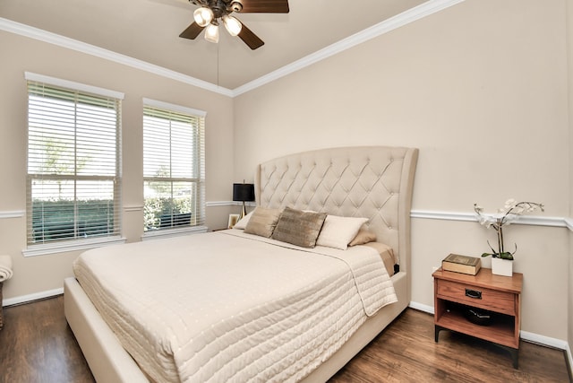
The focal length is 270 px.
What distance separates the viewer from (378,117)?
2.82 metres

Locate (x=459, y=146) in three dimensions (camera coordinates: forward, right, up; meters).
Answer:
(2.31, 1.49, 0.39)

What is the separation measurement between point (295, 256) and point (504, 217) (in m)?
1.63

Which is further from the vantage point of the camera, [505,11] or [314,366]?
[505,11]

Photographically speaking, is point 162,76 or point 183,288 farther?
point 162,76

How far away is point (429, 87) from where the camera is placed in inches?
97.3

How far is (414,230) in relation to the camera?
8.45 feet

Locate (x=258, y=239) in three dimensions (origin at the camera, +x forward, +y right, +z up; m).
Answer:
(2.78, -0.29, -0.50)

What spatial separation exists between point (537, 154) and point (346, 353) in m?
1.98

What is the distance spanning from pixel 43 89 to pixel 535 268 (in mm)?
4867

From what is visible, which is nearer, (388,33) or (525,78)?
(525,78)

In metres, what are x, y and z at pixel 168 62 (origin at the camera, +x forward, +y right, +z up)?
(3.53, -1.55, 1.69)

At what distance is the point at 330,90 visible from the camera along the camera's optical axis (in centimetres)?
322

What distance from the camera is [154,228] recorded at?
148 inches

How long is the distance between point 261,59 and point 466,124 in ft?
8.13

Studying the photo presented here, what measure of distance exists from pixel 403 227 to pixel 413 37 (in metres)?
1.82

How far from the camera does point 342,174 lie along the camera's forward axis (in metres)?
2.94

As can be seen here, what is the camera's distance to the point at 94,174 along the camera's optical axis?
3.24 metres

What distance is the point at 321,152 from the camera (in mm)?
3180

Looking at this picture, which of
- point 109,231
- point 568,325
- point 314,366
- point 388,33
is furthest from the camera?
point 109,231

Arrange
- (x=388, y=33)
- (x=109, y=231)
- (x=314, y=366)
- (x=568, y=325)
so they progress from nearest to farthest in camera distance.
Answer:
1. (x=314, y=366)
2. (x=568, y=325)
3. (x=388, y=33)
4. (x=109, y=231)

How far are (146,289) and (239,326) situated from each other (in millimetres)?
612

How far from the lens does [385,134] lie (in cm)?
277
